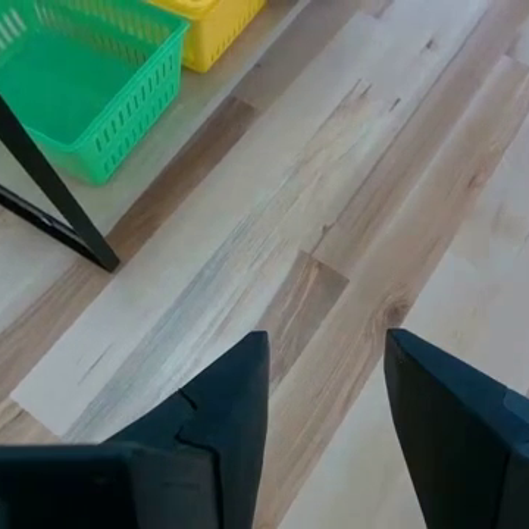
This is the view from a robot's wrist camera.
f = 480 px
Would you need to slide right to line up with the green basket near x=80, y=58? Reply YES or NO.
NO
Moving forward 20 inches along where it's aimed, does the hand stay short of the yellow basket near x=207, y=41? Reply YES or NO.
NO
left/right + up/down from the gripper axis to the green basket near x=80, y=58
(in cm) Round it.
left by 16 centimeters, up by 8 centimeters
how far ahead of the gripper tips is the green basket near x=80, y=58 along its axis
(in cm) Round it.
around 29 centimeters
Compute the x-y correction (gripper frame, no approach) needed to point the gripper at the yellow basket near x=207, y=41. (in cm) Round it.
left by 6 centimeters, up by 9 centimeters
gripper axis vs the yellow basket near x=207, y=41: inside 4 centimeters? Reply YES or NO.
NO
